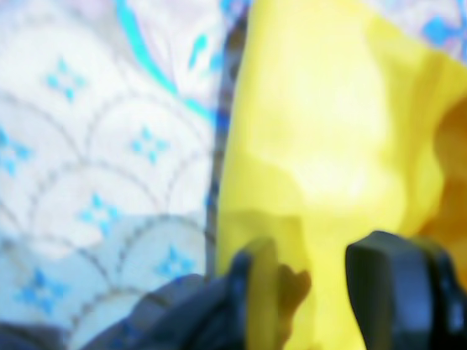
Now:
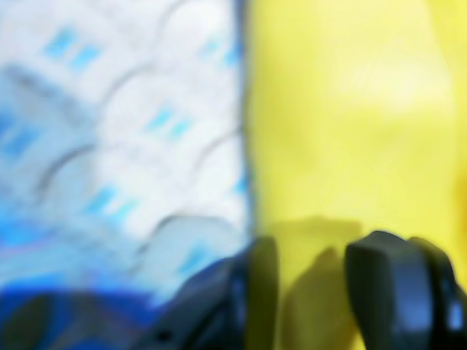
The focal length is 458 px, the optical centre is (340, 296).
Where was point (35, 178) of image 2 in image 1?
out of view
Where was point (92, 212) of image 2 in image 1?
[17, 303]
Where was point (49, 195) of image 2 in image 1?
out of view
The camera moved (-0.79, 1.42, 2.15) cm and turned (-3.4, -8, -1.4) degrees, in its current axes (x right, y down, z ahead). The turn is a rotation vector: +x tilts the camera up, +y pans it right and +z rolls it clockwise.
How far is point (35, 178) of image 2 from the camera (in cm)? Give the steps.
Match in image 1: out of view, so can't triangulate
Depth ~ 11.6 cm
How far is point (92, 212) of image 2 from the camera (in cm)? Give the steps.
Match in image 1: (17, 303)
Lens distortion: small
Corrected for the turn = (17, 303) rotated by (3.4, 8, 1.4) degrees = (105, 270)
Shift in y = 270 - 212 = 58 px
Pixels from centre = 270 - 296 = -26 px
Depth = (focal length * move down - pixels from centre * move ahead) / shift = (458 * 1.42 - (-26) * 2.15) / 58 = (650.36 - (-55.9)) / 58 = 706.26 / 58 = 12.2 cm
